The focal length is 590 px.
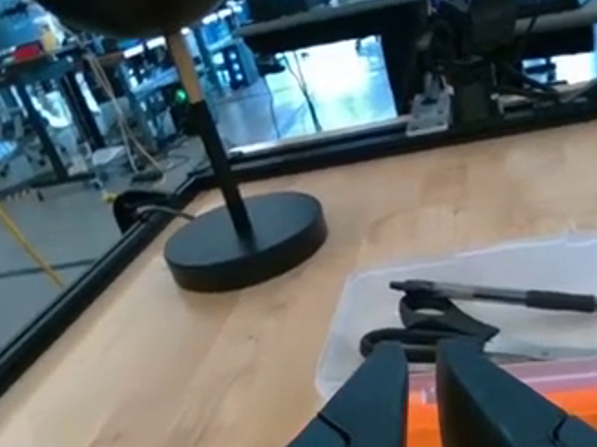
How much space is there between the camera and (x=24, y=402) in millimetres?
443

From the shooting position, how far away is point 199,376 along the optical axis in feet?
1.334

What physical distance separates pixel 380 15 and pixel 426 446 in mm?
1001

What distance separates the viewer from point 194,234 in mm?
587

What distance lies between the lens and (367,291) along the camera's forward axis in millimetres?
442

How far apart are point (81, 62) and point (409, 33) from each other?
341.6 centimetres

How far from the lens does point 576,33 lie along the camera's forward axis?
89.6 centimetres

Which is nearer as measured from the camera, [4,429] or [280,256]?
[4,429]

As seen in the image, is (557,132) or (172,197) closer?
(557,132)

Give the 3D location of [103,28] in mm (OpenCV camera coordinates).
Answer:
(-142, -143, 459)

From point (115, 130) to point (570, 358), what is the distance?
4357 mm

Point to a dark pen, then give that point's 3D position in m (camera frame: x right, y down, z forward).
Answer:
[506,298], at (0.130, 0.047, 0.356)

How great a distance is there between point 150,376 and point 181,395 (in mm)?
41

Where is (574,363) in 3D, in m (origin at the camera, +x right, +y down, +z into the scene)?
(0.139, 0.071, 0.282)

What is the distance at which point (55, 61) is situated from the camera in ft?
12.969

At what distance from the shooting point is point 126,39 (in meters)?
0.478

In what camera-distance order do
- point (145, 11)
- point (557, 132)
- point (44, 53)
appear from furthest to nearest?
point (44, 53), point (557, 132), point (145, 11)

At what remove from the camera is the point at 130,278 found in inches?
23.55
